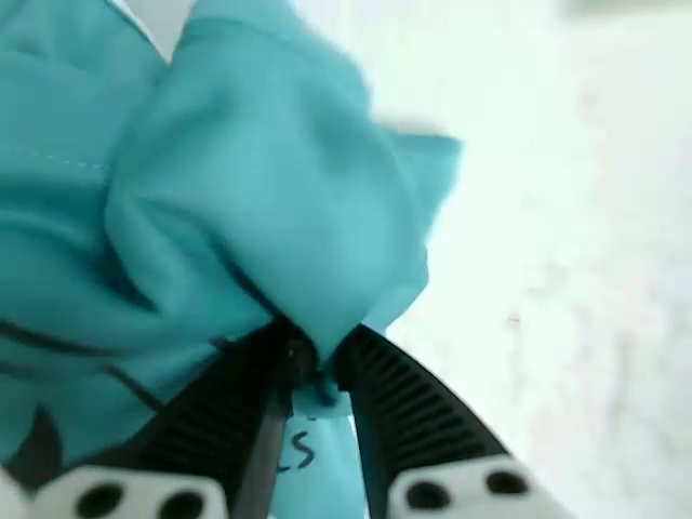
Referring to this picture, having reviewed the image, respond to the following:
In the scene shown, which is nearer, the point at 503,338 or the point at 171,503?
the point at 171,503

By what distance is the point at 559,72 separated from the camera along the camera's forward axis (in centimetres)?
16.5

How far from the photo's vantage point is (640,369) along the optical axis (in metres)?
0.190

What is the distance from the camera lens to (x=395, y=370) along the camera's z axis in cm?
11.0

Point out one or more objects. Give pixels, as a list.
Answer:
- blue shirt (249, 194)

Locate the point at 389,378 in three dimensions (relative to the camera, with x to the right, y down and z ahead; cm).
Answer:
(1.0, 2.6, 10.7)

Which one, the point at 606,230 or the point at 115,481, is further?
the point at 606,230

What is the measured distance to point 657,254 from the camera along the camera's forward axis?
179 millimetres

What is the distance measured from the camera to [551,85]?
0.546ft

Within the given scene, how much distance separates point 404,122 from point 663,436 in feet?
0.530

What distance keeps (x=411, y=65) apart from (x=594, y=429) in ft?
0.519

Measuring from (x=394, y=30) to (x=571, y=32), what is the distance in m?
0.058

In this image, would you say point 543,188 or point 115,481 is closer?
point 115,481

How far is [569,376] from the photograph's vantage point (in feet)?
0.631

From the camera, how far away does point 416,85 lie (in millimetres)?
166

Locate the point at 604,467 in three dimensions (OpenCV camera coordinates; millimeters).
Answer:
(106, 86, 201)

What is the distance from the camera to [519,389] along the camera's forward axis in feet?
0.639

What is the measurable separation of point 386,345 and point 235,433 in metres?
0.045
